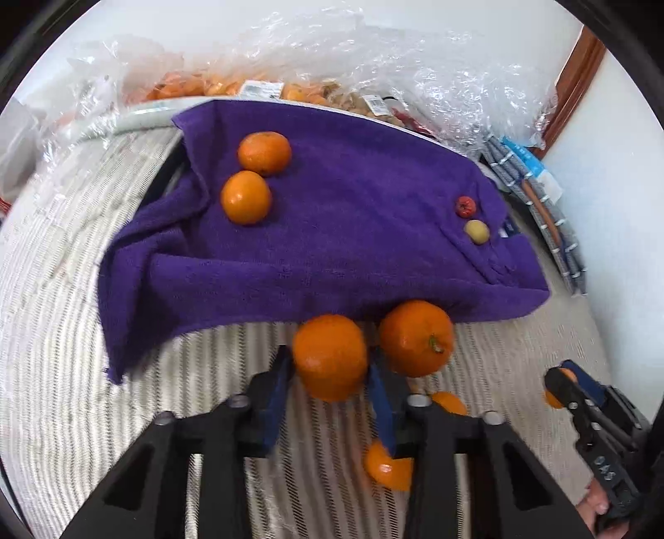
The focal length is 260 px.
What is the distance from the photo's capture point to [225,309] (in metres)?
0.117

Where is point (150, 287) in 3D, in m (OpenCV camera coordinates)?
(-0.078, 0.000, 0.093)

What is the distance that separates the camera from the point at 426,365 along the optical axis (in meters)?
0.116

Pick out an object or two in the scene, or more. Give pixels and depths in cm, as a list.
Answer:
- orange (330, 357): 10.0 cm

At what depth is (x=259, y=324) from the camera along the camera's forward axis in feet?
0.438

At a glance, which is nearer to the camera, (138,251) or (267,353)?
(138,251)

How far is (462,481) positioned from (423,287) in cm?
12.7

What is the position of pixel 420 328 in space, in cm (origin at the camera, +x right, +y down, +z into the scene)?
(4.5, 2.0, 11.7)

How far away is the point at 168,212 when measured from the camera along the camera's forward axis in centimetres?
12.0

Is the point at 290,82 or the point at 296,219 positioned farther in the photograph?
the point at 290,82

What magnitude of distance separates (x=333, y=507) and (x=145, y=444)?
9.3 cm

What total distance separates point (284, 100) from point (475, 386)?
32.1 cm

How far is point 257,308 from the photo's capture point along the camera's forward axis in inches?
4.78

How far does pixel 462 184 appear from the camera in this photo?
25.9 cm

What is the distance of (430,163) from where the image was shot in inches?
10.20

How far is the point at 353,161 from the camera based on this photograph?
225 mm

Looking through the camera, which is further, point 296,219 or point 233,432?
point 296,219

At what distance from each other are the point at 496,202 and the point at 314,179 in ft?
0.688
